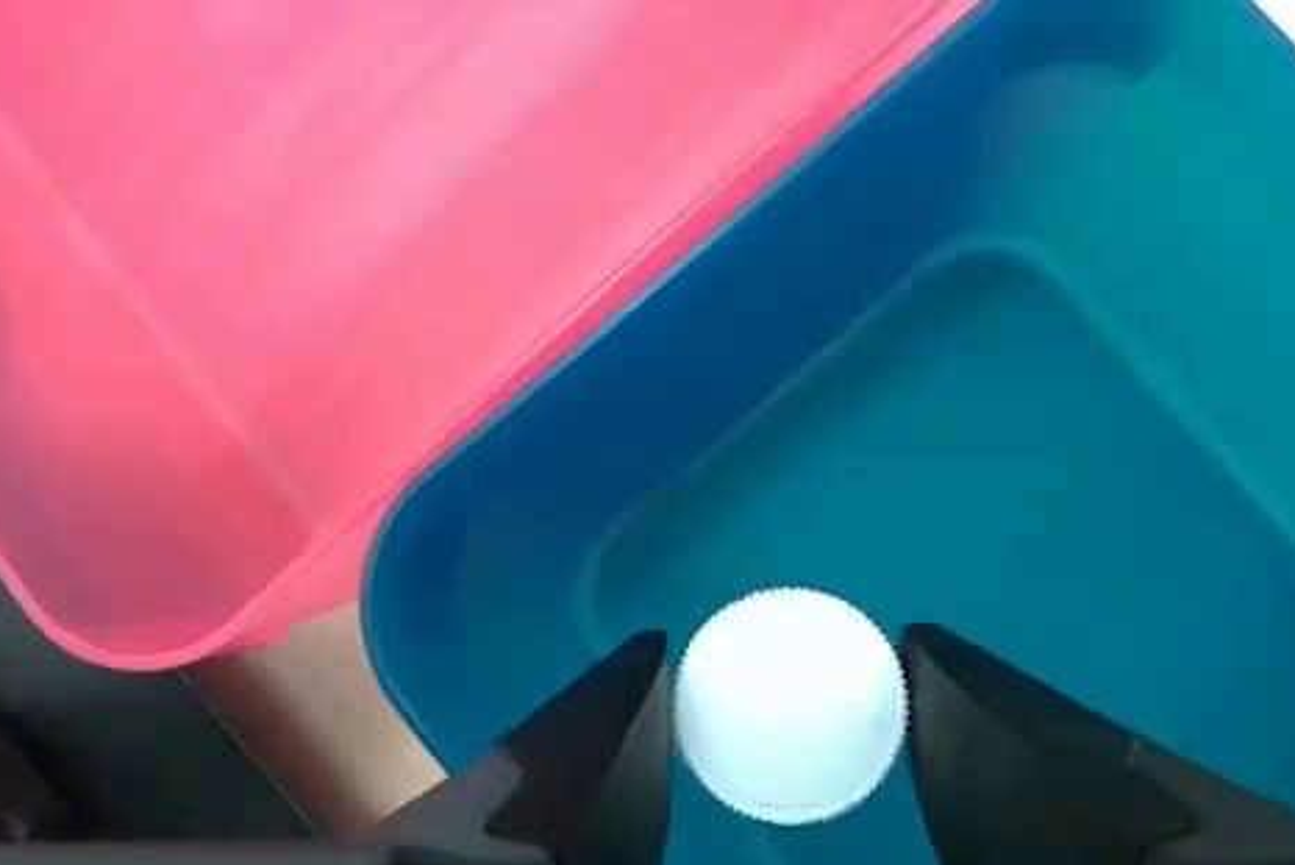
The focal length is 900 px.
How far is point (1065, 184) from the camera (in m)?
0.15
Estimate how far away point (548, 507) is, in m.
0.14
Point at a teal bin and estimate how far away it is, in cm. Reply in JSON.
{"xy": [1246, 529], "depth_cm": 16.1}
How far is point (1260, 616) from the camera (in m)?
0.16
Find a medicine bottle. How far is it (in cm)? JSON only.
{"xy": [790, 705], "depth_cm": 9.7}
